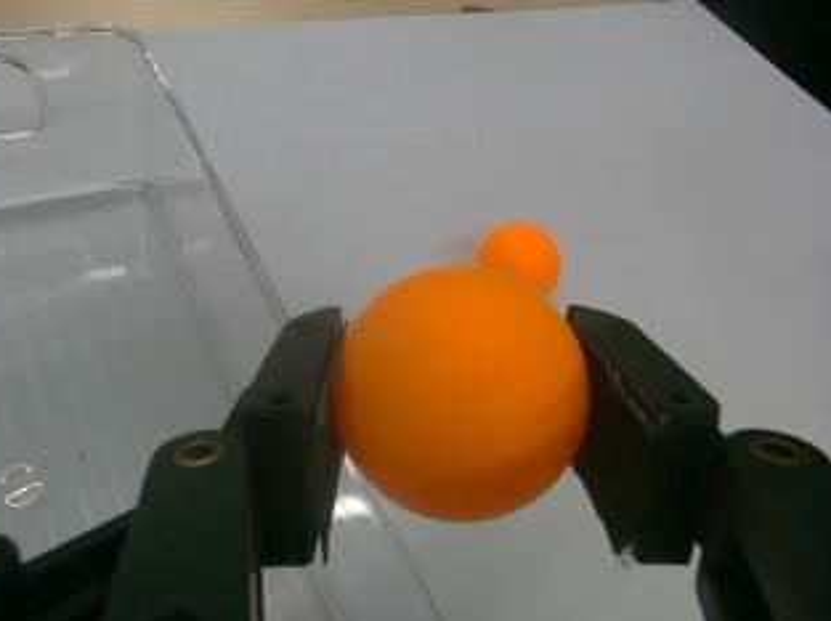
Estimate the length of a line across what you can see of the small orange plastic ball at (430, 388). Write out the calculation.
Real size ≈ 3.6 cm
Edge pixels: (338, 411), (580, 352)
Size in the image = √((580 - 338)² + (411 - 352)²) = 249 px
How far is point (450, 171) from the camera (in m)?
0.332
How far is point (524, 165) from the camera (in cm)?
35.2
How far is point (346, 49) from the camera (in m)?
0.372
